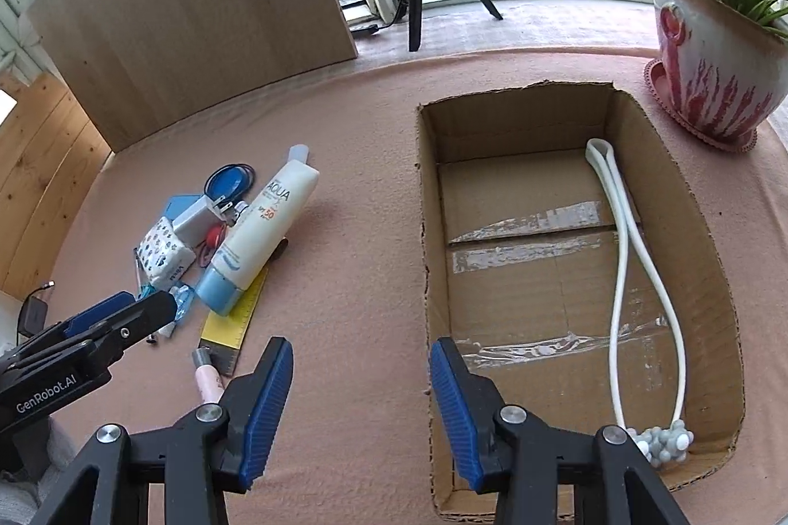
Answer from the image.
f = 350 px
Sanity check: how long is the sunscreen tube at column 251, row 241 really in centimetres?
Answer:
approx. 14.2 centimeters
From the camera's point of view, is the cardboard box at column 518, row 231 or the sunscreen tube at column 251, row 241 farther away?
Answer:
the sunscreen tube
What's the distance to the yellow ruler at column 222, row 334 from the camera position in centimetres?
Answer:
approx. 27.8 centimeters
